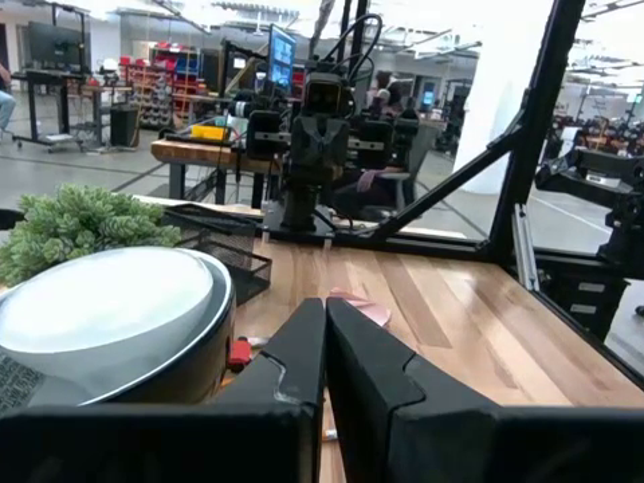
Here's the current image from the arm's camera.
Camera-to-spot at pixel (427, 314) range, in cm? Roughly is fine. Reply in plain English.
It's about 57 cm away.
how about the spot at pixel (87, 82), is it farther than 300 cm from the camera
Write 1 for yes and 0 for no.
1
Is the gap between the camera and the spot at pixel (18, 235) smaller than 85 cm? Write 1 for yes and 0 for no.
1
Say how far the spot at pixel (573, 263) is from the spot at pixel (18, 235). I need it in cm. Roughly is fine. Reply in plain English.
About 84 cm apart.
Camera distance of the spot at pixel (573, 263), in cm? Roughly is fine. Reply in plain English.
It's 80 cm away.
